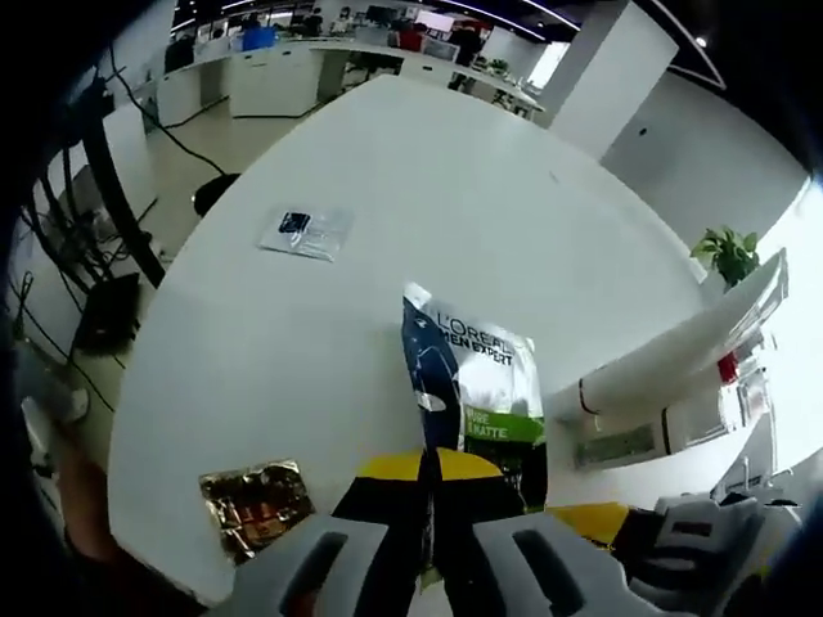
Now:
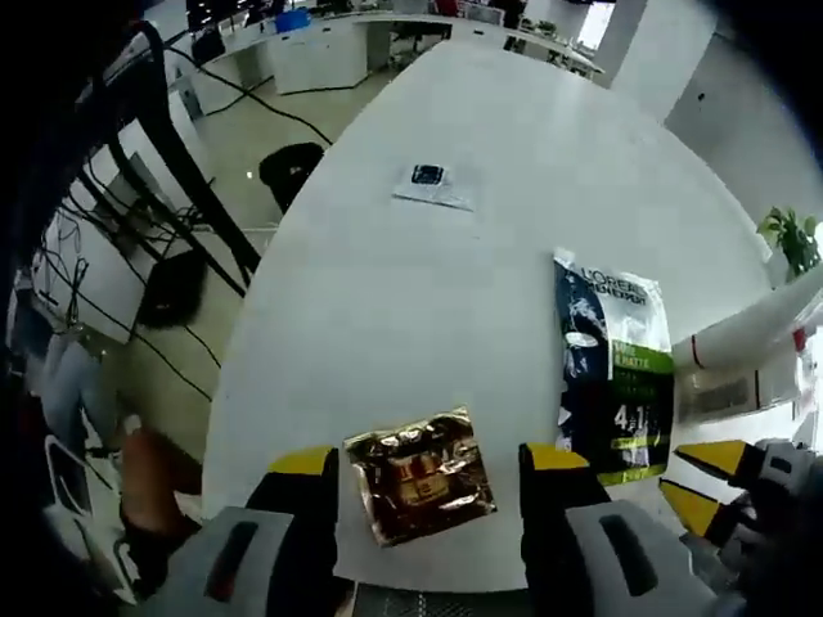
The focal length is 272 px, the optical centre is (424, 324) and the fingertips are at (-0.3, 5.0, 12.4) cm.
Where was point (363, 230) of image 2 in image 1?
[227, 280]
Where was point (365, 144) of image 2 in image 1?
[254, 189]
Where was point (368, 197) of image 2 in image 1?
[239, 246]
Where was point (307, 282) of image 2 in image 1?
[177, 329]
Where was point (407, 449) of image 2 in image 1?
[248, 492]
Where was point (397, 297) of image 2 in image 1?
[245, 348]
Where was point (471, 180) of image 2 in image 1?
[340, 227]
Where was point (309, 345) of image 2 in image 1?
[175, 391]
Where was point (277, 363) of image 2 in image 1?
[153, 406]
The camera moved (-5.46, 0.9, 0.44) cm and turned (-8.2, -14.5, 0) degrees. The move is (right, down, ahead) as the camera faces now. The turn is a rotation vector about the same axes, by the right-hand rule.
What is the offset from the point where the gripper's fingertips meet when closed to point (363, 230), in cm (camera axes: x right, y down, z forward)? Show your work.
Match in image 1: (227, 280)
Lens distortion: too large to triangulate
Depth: about 16.8 cm
Right of the camera: about -4.0 cm
Down from the camera: about -6.1 cm
Offset = (right, down, depth) - fingertips = (-4.0, -6.1, 16.8) - (-0.3, 5.0, 12.4) = (-3.7, -11.1, 4.4) cm
Is that point where the fingertips would close? no
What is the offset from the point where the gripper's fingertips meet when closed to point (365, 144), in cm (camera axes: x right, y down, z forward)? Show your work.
Match in image 1: (254, 189)
Lens distortion: too large to triangulate
Depth: about 20.5 cm
Right of the camera: about -5.3 cm
Down from the camera: about -16.4 cm
Offset = (right, down, depth) - fingertips = (-5.3, -16.4, 20.5) - (-0.3, 5.0, 12.4) = (-5.0, -21.4, 8.1) cm
Is that point where the fingertips would close? no
